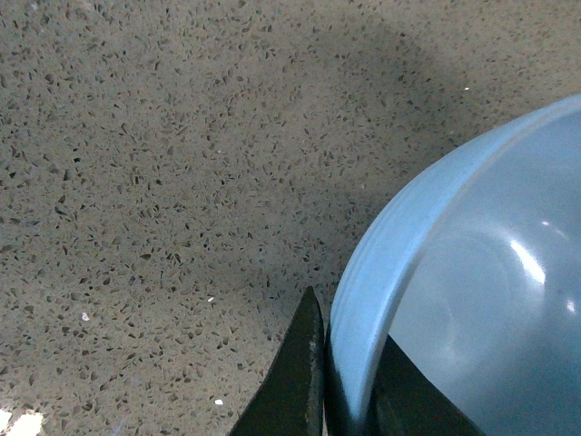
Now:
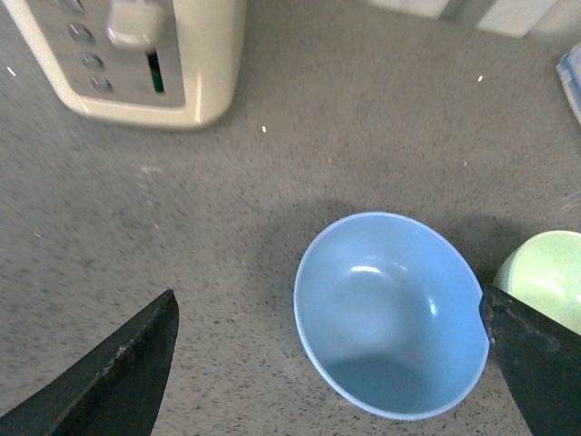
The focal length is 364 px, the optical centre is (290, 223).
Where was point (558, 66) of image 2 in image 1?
out of view
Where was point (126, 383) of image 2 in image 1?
on the gripper
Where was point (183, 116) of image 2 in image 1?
out of view
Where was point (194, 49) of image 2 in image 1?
out of view
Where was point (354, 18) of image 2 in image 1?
out of view
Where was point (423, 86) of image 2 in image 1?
out of view
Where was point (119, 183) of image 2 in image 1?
out of view
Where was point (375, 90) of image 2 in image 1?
out of view
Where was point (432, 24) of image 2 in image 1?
out of view
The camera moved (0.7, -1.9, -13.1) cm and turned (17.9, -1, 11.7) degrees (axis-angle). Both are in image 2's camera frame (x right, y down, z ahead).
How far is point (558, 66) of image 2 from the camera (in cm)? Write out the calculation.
Same point in image 1: out of view, so can't triangulate
Depth: about 51.7 cm
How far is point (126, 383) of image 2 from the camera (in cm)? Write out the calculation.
Same point in image 1: it moves with the camera, so can't triangulate
Depth: about 7.3 cm
